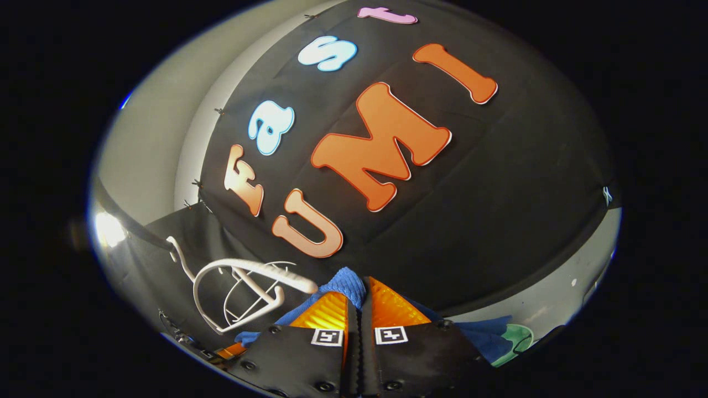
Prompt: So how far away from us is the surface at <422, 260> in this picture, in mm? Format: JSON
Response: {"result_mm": 605}

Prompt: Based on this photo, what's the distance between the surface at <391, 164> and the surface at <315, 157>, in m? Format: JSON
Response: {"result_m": 0.252}

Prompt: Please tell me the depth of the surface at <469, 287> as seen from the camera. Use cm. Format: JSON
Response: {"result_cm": 61.2}

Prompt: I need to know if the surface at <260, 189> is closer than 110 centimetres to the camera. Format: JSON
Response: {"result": true}

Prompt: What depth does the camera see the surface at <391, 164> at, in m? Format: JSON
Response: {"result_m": 0.504}

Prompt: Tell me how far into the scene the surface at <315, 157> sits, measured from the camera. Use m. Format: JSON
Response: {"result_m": 0.563}

